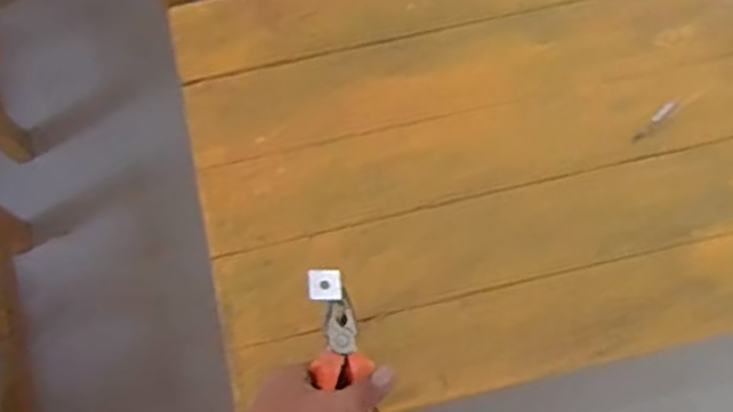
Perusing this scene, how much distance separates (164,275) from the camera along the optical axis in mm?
1570

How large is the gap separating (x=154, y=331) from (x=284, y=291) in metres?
0.88

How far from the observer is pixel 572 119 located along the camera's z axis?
30.68 inches

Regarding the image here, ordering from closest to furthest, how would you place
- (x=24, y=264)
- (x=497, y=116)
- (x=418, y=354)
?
(x=418, y=354), (x=497, y=116), (x=24, y=264)

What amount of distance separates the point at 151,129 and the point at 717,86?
1.26 metres

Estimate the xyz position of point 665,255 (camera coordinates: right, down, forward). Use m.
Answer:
(0.290, 0.048, 0.723)

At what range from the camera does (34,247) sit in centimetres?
145.7

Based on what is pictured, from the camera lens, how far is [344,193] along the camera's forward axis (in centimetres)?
77.7

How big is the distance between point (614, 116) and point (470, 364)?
0.29 meters

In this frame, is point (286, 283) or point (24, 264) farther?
point (24, 264)

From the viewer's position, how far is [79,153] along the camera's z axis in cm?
167.7

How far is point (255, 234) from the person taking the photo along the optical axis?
0.77m

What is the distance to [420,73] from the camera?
812mm

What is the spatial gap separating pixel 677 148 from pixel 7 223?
1153 millimetres

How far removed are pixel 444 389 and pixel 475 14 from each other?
0.40 meters

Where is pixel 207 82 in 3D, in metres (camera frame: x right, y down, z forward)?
(-0.161, -0.124, 0.818)

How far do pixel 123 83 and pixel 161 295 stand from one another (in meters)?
0.45

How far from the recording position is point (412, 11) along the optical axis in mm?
838

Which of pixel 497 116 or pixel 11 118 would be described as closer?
pixel 497 116

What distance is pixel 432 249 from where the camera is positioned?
0.75 meters

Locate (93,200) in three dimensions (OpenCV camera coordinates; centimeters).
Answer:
(-52.1, -0.6, 153.5)

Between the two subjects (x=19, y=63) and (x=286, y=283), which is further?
(x=19, y=63)

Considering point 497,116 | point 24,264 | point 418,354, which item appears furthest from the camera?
point 24,264
